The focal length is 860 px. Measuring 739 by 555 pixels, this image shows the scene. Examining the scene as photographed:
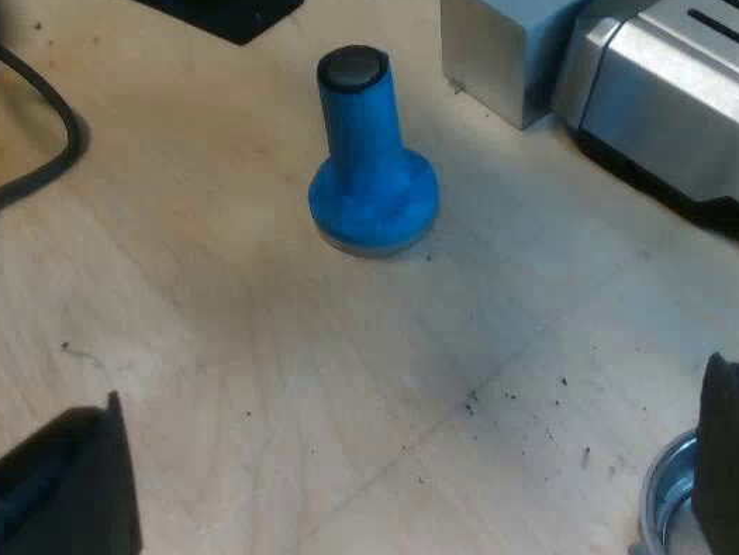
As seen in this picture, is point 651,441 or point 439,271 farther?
point 439,271

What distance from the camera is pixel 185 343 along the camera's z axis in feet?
1.012

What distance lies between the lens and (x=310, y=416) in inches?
11.23

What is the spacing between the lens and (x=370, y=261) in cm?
32.6

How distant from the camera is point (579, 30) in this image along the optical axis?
0.320 m

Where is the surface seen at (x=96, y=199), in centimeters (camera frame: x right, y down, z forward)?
(-11.2, -3.2, 35.9)

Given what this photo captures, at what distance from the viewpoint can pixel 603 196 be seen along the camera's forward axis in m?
0.338

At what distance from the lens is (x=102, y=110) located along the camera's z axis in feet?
1.301

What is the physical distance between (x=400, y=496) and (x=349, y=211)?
10.6 centimetres

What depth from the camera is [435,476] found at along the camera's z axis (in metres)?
0.268

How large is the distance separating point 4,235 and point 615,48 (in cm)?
24.6

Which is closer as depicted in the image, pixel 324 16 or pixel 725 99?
pixel 725 99

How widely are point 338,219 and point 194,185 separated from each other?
0.076m

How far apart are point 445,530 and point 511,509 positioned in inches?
0.83

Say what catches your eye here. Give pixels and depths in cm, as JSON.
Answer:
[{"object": "metal holder", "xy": [653, 517], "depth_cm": 22.6}]

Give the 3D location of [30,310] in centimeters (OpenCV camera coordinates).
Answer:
(-12.5, 1.2, 32.4)

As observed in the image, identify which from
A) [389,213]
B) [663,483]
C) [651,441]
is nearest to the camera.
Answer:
[663,483]

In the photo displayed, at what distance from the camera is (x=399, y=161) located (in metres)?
0.310
